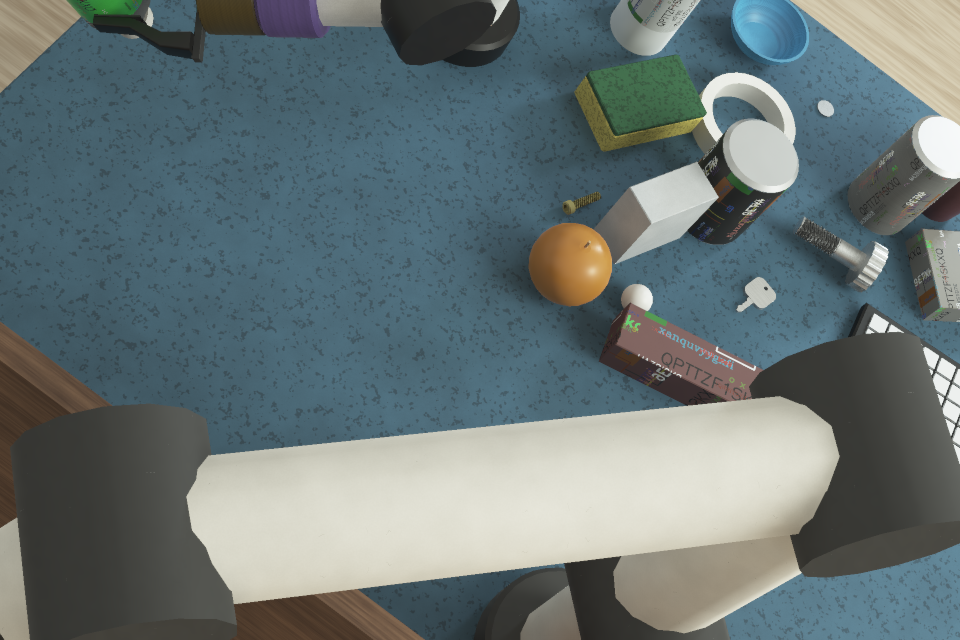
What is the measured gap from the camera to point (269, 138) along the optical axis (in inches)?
56.68

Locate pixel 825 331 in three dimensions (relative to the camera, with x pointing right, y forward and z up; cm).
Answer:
(31.8, 155.4, -1.1)

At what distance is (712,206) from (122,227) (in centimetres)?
51.5

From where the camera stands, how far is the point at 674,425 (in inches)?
34.75

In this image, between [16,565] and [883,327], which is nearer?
[16,565]

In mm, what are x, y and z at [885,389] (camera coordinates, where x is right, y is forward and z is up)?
(215, 895, -37)

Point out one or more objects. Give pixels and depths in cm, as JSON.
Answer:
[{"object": "sponge", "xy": [640, 102], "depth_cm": 154.7}, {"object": "bolt", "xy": [580, 202], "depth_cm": 150.9}]

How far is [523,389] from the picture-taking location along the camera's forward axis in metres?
1.421

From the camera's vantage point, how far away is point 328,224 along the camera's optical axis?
142.4 cm

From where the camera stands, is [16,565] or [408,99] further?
[408,99]

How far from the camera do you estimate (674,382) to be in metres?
1.444

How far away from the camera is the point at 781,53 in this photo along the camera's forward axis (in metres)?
1.670

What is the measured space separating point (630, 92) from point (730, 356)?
0.268m

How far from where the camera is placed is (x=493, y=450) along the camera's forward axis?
0.857m

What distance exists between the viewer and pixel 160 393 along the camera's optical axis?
4.301 ft

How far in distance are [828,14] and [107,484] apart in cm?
240.5

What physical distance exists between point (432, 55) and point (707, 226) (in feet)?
1.376

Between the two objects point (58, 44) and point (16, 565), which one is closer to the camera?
point (16, 565)
